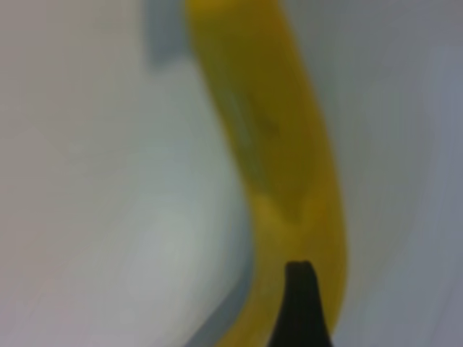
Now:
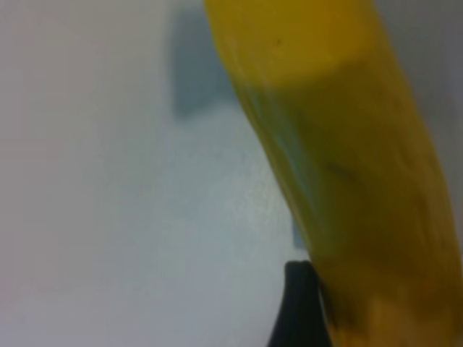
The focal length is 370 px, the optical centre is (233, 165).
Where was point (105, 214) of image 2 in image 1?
[110, 183]
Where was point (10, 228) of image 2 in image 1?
[20, 195]
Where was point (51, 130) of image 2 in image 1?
[71, 111]
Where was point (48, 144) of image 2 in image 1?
[66, 123]
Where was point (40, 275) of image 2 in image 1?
[41, 239]
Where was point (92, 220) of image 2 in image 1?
[97, 188]
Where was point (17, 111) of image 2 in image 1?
[42, 94]
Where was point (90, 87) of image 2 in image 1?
[109, 79]
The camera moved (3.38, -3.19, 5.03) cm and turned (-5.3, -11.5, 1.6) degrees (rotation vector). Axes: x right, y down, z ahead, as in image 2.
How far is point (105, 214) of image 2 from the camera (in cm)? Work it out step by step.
Same point in image 1: (110, 183)
Lens distortion: small
With the camera's turn undone = (110, 183) rotated by (5.3, 11.5, -1.6) degrees = (188, 151)
Parallax in x = 188 - 105 = 83 px
Pixels from centre = 188 - 233 = -45 px
Depth = (focal length * move right - pixels from centre * move ahead) / parallax = (370 * 3.38 - (-45) * 5.03) / 83 = (1250.6 - (-226.35)) / 83 = 1476.95 / 83 = 17.8 cm
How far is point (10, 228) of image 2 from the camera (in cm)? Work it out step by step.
Same point in image 1: (20, 195)
Lens distortion: small
With the camera's turn undone = (20, 195) rotated by (5.3, 11.5, -1.6) degrees = (111, 164)
Parallax in x = 111 - 10 = 101 px
Pixels from centre = 111 - 233 = -122 px
Depth = (focal length * move right - pixels from centre * move ahead) / parallax = (370 * 3.38 - (-122) * 5.03) / 101 = (1250.6 - (-613.66)) / 101 = 1864.26 / 101 = 18.5 cm
